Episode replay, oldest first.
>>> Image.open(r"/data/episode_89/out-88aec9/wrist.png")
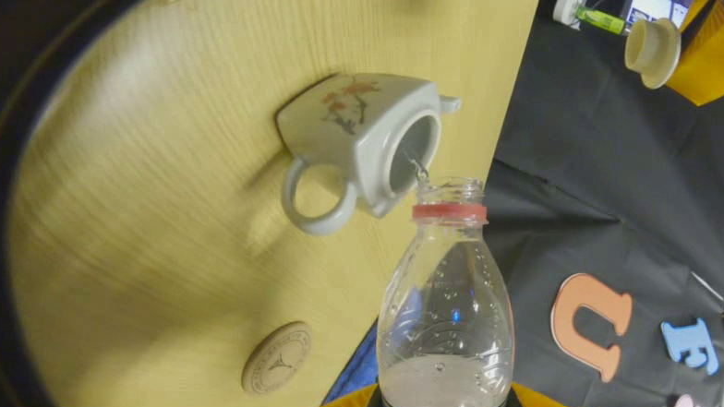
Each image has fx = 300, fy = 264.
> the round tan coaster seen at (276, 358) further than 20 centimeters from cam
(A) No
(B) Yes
B
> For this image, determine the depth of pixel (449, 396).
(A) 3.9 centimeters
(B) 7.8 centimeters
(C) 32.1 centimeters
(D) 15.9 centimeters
B
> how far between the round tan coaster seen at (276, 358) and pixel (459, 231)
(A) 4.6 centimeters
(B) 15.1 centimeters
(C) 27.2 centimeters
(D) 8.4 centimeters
C
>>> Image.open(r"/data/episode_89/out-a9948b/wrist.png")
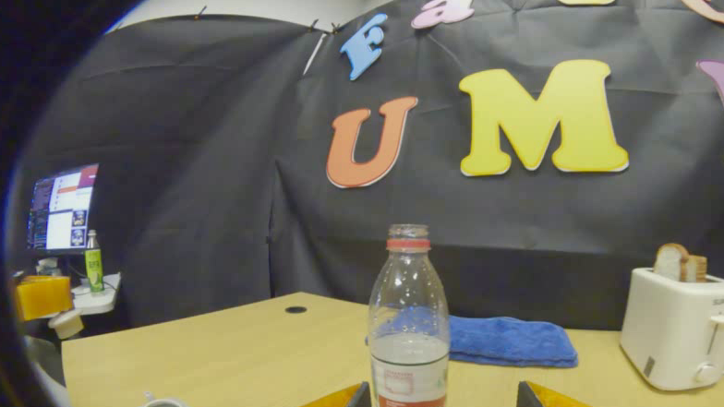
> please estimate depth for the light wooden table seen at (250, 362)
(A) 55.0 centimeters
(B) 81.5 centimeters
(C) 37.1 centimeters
C
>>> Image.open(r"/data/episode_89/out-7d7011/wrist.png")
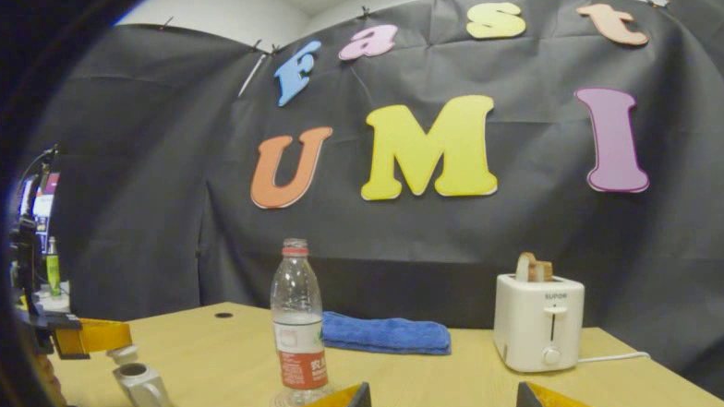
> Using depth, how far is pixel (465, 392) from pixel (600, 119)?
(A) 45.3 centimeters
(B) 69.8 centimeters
B
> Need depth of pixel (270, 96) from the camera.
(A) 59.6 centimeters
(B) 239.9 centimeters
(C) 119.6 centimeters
C
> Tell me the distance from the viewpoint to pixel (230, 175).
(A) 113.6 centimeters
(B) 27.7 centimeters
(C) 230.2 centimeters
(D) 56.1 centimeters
A
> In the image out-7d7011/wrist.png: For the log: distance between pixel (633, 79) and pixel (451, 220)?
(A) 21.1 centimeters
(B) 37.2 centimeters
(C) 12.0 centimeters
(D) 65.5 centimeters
D
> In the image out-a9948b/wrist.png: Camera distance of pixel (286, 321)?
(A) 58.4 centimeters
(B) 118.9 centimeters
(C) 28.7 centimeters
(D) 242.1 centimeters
A
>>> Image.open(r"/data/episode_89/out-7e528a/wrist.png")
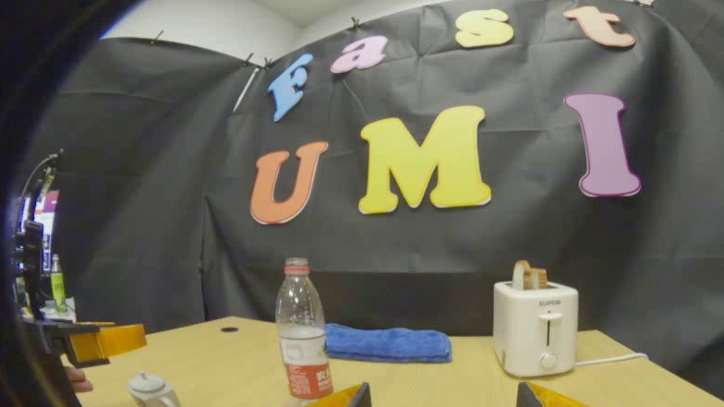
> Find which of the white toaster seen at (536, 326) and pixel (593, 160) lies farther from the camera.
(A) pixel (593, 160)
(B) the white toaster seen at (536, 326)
A
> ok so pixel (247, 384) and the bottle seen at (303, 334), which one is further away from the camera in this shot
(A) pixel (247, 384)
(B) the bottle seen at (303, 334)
A
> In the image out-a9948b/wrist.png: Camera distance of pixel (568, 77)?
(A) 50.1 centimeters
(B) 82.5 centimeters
A
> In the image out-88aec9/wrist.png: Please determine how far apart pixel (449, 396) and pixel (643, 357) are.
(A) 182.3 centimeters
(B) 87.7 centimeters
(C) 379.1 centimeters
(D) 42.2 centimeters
B
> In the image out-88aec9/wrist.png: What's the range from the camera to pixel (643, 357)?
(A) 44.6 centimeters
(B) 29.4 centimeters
A
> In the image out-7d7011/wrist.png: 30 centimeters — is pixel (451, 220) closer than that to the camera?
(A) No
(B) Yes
A
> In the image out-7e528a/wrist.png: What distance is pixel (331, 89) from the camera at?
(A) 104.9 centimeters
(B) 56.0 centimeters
A
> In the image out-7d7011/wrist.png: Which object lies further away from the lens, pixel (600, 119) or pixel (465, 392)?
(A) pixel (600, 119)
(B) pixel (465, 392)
A
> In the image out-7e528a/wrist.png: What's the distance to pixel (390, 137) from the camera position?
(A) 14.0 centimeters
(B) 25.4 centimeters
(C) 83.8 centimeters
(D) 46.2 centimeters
C
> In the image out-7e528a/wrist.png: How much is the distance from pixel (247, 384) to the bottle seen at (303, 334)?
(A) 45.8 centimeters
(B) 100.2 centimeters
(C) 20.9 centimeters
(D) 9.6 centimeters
C
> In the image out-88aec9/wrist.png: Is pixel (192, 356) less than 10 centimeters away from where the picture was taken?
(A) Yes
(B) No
B
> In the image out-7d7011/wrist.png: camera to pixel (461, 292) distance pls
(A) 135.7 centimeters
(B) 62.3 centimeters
B
